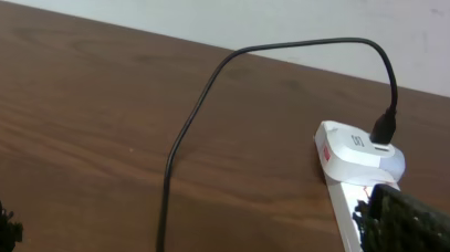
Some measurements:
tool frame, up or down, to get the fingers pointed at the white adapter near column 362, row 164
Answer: down
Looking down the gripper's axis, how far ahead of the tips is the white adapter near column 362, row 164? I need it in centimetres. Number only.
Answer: 19.4
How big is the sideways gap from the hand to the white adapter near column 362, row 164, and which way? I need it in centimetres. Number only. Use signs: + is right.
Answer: +16.4
